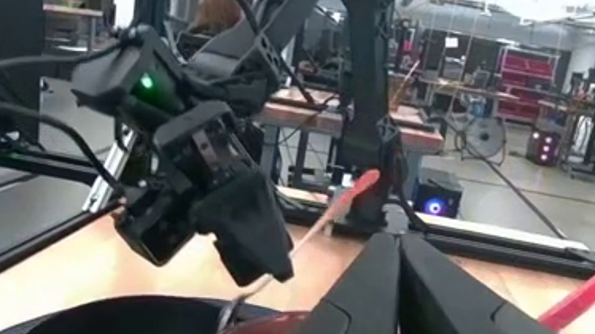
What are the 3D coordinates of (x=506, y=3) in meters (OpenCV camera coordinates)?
(1.954, -1.521, 4.654)

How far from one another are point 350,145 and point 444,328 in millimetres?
670

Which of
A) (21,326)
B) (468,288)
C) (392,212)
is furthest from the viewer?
(392,212)

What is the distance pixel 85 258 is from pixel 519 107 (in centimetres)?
493.5

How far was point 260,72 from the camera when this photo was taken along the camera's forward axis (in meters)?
0.498

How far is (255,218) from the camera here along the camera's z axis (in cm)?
39.4

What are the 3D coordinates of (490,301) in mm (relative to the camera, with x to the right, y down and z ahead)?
(27, 19, 70)

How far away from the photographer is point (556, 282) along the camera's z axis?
73.3 centimetres

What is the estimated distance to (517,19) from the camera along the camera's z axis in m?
4.693

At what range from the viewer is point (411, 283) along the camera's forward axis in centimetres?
8.3

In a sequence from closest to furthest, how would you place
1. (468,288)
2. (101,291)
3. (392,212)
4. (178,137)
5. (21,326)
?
(468,288)
(178,137)
(21,326)
(101,291)
(392,212)

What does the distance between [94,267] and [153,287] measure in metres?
0.077

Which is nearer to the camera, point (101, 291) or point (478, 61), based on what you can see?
point (101, 291)

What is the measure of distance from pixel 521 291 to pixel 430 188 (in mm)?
2085

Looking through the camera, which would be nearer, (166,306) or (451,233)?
(166,306)

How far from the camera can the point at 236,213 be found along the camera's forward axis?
39.1 centimetres

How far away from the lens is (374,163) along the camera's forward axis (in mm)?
731

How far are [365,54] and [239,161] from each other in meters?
0.322

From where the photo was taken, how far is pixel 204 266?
0.634 metres

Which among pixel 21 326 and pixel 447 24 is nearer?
pixel 21 326

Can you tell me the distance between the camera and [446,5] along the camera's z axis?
4734 mm

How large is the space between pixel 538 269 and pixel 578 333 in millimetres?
199

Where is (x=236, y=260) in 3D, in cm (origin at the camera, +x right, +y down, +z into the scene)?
(-4.7, 7.3, 40.6)
